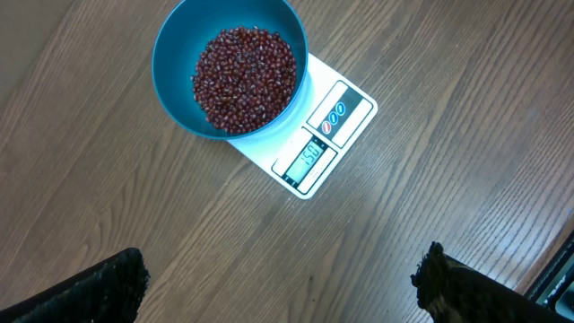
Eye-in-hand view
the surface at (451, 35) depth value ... 36 centimeters
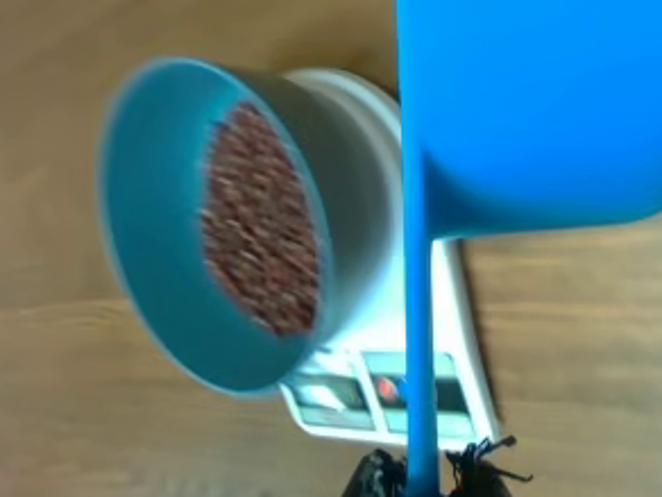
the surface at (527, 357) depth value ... 38 centimeters
